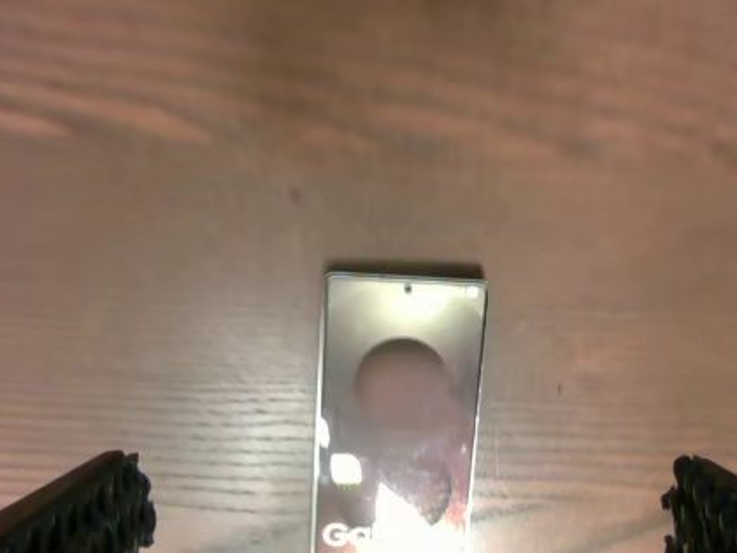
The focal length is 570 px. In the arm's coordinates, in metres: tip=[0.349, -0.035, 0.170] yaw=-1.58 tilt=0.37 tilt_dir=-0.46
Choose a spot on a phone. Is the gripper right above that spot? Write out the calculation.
Phone: pixel (400, 320)
Spot straight below the gripper: (357, 313)
Gap right in the picture ~ 0.020 m
Gap up in the picture ~ -0.003 m
Picture right, in the arm's axes = (cos(yaw), sin(yaw)) = (cos(-1.58), sin(-1.58)) = (-0.009, -1.000)
Picture up, in the arm's axes = (-sin(yaw), cos(yaw)) = (1.000, -0.009)
Move = gap right * picture right + gap up * picture up = 0.020 * (-0.009, -1.000) + (-0.003) * (1.000, -0.009) = (-0.003, -0.020) m
Target = tip + move = (0.349, -0.035) + (-0.003, -0.020) = (0.346, -0.055) m
Distance to move = sqrt((-0.003)**2 + (-0.020)**2) = 0.02022 m
Lined up (within 0.02 m)? 0.02022 >= 0.02, so no
